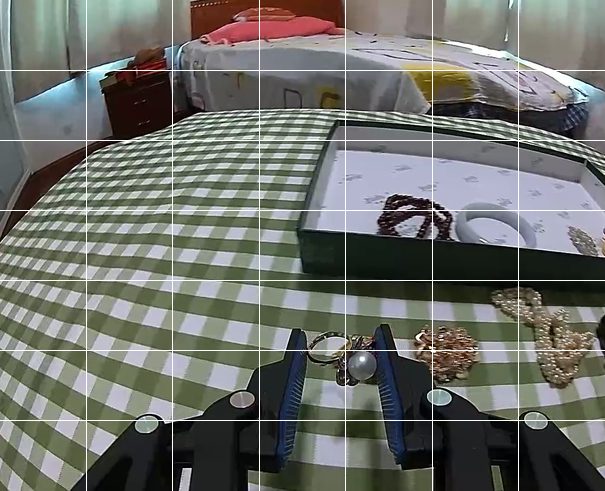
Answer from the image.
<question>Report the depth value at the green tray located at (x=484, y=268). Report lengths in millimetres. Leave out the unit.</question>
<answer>174</answer>
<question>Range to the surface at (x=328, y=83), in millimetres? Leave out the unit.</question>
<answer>729</answer>
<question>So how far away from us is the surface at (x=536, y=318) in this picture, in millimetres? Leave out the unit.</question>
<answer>153</answer>
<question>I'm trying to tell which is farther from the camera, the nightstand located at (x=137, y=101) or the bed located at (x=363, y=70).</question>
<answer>nightstand</answer>
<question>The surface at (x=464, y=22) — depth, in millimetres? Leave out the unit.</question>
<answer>1435</answer>
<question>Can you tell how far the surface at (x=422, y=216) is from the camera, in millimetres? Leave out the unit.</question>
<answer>248</answer>
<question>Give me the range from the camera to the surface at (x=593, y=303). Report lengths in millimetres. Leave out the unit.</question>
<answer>160</answer>
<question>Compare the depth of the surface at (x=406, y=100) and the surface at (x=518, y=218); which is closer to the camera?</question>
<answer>surface at (x=518, y=218)</answer>
